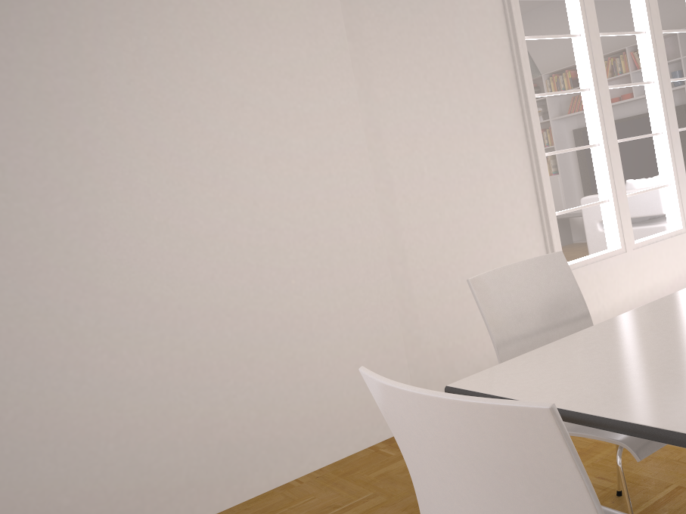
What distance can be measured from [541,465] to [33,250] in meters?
2.22

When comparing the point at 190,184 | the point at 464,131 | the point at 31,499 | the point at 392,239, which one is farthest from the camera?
the point at 464,131

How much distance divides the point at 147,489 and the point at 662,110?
4632 mm

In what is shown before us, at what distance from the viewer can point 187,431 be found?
2.93 metres

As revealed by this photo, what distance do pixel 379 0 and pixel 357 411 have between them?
7.49 ft

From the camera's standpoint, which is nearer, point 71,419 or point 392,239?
point 71,419

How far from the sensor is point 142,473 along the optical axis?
281 cm

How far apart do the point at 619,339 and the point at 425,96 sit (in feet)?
7.74

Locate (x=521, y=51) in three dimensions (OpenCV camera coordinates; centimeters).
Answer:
(118, -136, 441)

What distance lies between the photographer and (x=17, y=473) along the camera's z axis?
2.56m

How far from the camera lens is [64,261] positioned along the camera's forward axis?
2666 millimetres

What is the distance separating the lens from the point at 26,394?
258 centimetres

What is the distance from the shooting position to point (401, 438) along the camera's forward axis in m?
1.34

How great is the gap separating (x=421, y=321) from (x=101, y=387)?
6.06ft

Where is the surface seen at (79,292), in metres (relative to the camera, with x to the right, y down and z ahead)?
(-1.07, 0.14, 2.69)

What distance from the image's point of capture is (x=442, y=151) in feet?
13.2

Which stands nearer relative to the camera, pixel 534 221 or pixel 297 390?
pixel 297 390

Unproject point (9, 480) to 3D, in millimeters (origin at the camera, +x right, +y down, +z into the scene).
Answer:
(-1264, 846, 2540)

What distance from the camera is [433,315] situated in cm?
393

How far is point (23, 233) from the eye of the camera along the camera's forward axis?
102 inches

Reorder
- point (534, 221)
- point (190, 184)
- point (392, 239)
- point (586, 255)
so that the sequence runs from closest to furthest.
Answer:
point (190, 184) < point (392, 239) < point (534, 221) < point (586, 255)

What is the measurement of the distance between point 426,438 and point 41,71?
2.23 metres

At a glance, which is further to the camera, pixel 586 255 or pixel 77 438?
pixel 586 255
